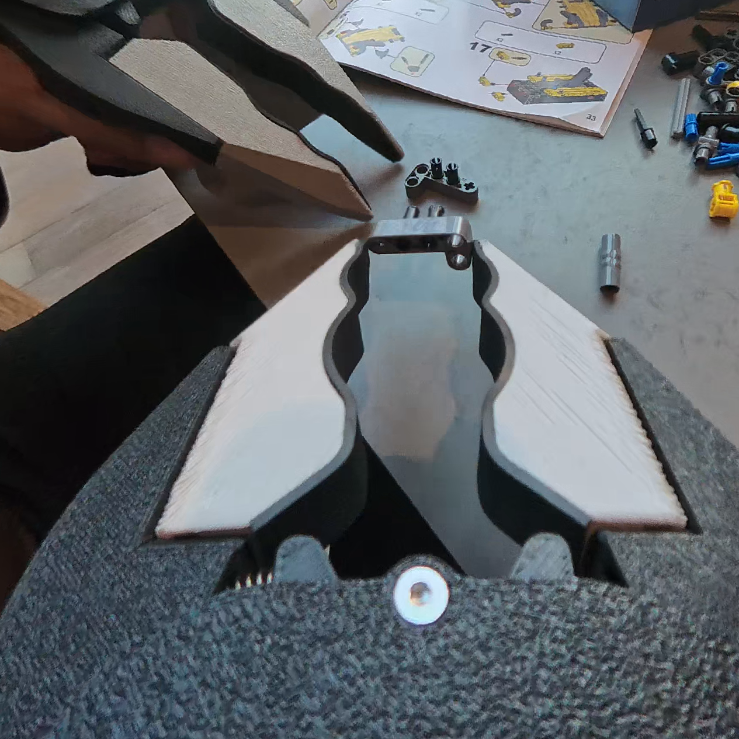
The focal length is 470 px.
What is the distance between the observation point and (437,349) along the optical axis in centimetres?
17.0

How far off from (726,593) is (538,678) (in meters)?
0.027

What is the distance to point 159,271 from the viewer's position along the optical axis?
1.186 ft

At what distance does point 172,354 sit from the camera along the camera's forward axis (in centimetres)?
32.9

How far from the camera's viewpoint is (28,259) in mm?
1284

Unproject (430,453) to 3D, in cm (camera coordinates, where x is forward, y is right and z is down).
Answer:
(15.7, 2.1, 2.5)

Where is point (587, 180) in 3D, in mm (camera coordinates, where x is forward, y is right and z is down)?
(184, 96, -83)

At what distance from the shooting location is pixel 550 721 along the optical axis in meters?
0.047

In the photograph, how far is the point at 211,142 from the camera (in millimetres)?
158

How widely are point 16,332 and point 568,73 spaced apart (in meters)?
0.401

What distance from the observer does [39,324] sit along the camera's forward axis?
1.196 feet

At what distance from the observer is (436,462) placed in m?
0.155

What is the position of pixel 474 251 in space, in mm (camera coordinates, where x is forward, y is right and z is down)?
(126, 30, -34)

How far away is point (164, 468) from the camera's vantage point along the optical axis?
0.253 ft
